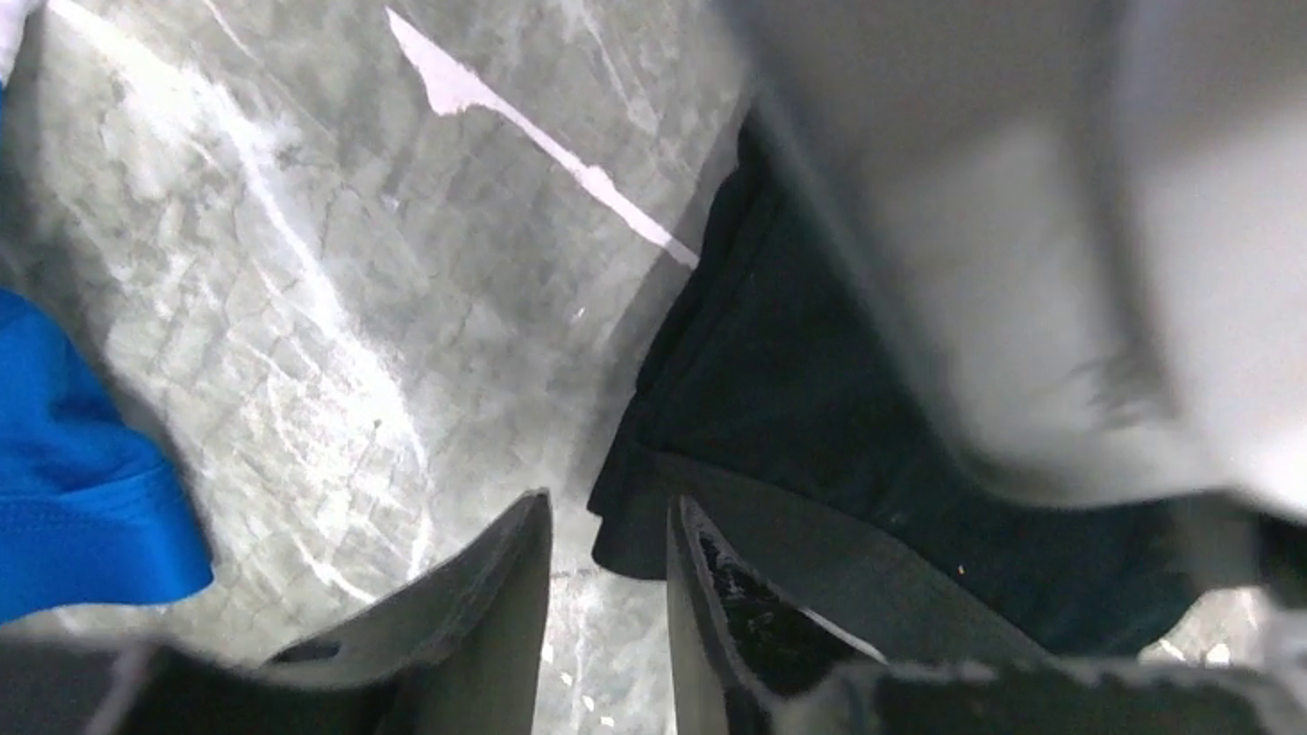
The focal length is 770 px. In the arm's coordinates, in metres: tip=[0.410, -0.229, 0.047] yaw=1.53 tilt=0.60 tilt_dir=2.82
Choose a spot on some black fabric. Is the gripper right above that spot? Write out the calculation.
Black fabric: at (772, 398)
Spot straight below the gripper: (590, 447)
Error right in the image ≈ 0.042 m
Error up in the image ≈ 0.012 m
Image right, in the arm's axes = (cos(yaw), sin(yaw)) = (cos(1.53), sin(1.53)) = (0.041, 0.999)
Image up, in the arm's axes = (-sin(yaw), cos(yaw)) = (-0.999, 0.041)
Move = error right · image right + error up · image up = 0.042 · (0.041, 0.999) + 0.012 · (-0.999, 0.041) = (-0.010, 0.042) m
Goal = tip + move = (0.410, -0.229) + (-0.010, 0.042) = (0.400, -0.187) m
Distance to move = √((-0.010)² + 0.042²) = 0.043 m
Lined up (within 0.02 m)? 0.043 ≥ 0.02, so no
